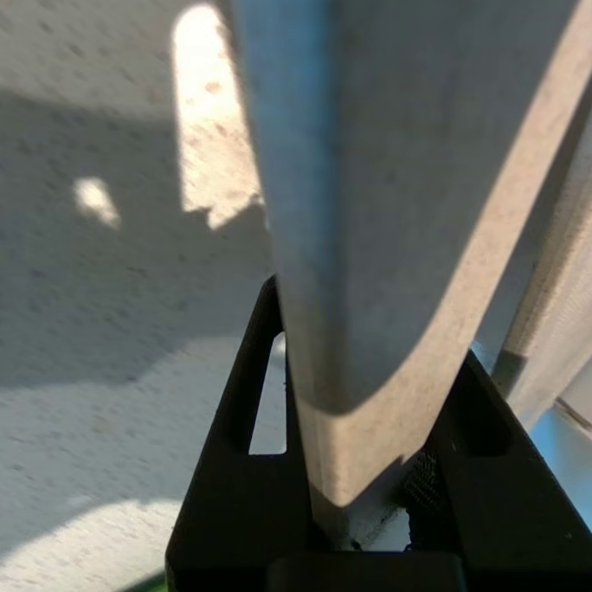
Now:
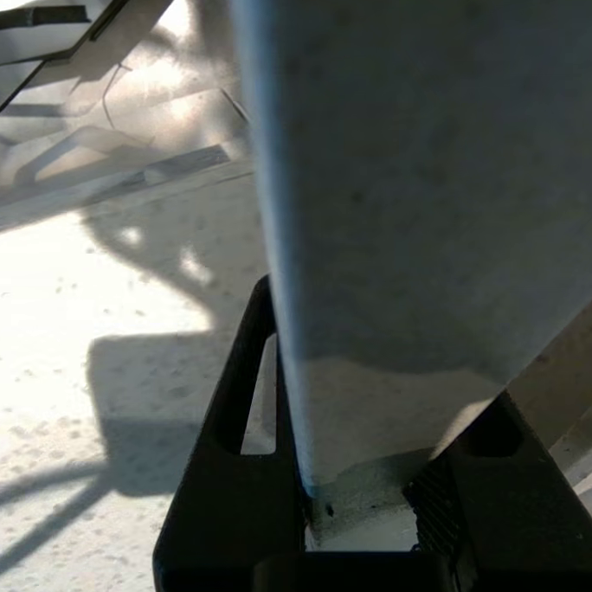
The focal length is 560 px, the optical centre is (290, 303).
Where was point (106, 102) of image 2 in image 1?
out of view
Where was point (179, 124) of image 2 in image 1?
out of view
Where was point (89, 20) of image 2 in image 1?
out of view
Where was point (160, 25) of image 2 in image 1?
out of view
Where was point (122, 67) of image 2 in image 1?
out of view
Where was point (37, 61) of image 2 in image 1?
out of view
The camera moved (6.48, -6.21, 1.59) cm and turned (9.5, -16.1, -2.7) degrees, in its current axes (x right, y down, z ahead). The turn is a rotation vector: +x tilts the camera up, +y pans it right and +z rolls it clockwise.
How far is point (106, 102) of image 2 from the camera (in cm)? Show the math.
Match in image 1: out of view, so can't triangulate
Depth by eye ~ 78.5 cm
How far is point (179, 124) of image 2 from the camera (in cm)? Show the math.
Match in image 1: out of view, so can't triangulate
Depth by eye ~ 81.9 cm
